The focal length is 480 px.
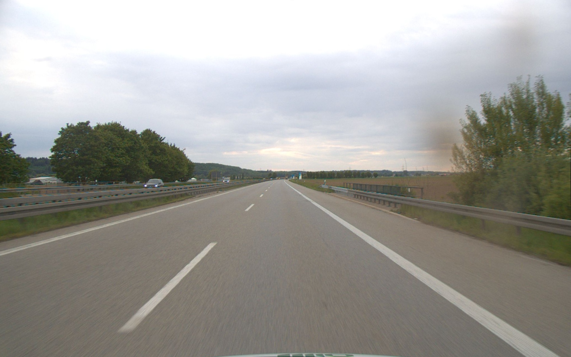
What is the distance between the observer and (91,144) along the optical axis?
230 ft

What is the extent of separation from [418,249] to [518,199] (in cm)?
779

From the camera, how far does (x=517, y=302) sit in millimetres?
6129

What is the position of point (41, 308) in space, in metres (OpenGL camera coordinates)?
(-2.89, -1.47, -5.58)

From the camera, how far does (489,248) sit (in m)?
11.1

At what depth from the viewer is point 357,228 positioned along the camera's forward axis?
1552cm

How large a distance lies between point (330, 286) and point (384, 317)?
5.29 feet

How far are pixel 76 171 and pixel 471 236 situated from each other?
66.3 meters

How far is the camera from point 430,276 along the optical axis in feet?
25.3

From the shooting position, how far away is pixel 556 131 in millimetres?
24339

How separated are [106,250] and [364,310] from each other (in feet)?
21.8

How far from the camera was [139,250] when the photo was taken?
10221 mm

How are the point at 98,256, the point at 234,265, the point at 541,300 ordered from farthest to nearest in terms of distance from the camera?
the point at 98,256 → the point at 234,265 → the point at 541,300

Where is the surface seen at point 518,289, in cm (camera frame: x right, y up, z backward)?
(329, -156, -690)

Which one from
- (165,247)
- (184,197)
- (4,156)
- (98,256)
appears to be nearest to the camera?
(98,256)

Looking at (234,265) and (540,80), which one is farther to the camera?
(540,80)

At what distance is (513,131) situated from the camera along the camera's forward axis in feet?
81.9

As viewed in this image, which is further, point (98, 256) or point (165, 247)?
point (165, 247)

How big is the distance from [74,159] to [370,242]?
6695 centimetres

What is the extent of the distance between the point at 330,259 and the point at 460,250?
133 inches

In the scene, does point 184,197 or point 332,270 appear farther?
point 184,197

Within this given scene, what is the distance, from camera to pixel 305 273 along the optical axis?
7819mm

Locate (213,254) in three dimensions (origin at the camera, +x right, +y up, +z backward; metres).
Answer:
(-1.55, -1.53, -9.73)
